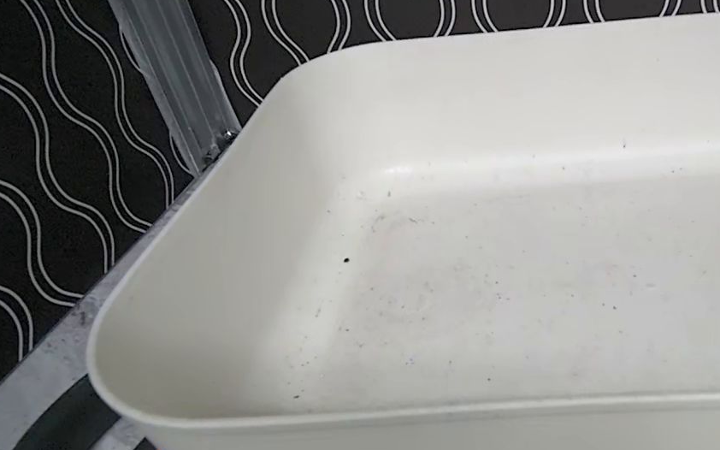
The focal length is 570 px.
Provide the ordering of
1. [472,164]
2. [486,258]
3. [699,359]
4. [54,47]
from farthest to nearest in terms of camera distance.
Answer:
[54,47] → [472,164] → [486,258] → [699,359]

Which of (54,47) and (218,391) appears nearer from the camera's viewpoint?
(218,391)

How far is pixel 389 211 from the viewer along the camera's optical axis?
13.98 inches

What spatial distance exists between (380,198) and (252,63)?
0.215m

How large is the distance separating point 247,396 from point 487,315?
108 millimetres

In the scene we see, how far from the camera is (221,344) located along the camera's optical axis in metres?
0.237

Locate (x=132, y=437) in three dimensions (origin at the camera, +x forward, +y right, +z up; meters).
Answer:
(0.258, -0.089, -0.083)

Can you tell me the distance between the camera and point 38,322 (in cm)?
41.9

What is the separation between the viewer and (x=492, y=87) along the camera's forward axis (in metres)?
0.337

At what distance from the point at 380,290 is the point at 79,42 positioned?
11.51 inches

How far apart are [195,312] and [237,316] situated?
0.089ft

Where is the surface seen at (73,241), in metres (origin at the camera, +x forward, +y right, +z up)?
(0.448, -0.181, -0.015)

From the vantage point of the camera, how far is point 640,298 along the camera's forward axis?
0.799ft

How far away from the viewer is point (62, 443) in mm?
244

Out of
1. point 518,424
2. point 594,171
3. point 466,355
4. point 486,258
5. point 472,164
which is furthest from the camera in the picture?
point 472,164

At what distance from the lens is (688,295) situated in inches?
9.29

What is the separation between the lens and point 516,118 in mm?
341

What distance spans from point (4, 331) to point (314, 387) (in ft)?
0.758

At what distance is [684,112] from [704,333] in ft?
0.489

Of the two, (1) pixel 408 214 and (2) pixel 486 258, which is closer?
(2) pixel 486 258

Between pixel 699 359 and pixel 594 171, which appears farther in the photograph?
pixel 594 171

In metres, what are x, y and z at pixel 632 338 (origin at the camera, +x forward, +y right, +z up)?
(0.225, 0.116, -0.044)

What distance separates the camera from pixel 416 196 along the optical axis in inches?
14.22
